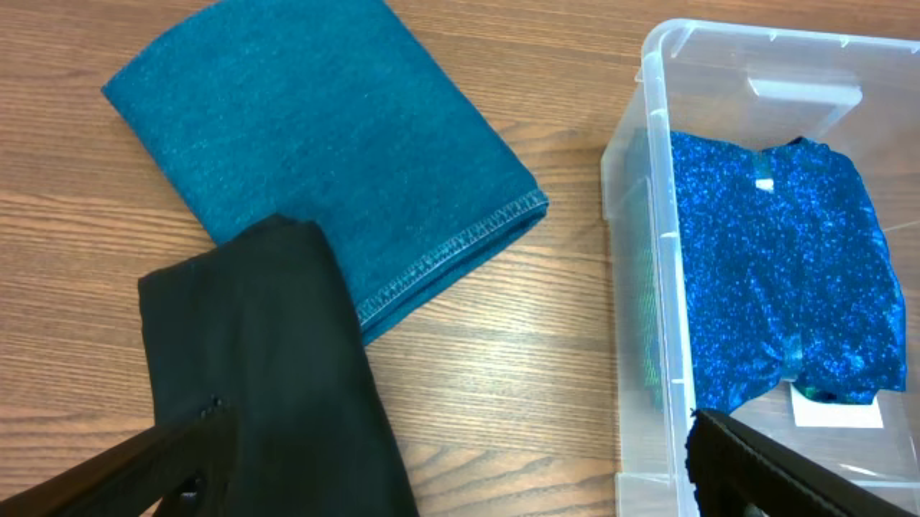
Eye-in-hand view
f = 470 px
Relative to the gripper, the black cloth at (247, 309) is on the left.
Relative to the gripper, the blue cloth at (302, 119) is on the left.
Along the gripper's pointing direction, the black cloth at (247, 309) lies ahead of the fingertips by 17.5 centimetres.
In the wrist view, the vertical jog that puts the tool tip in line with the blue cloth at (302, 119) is 1.2 centimetres up.
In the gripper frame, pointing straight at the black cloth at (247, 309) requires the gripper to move down.
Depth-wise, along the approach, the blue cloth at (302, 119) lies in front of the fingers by 29.6 centimetres.
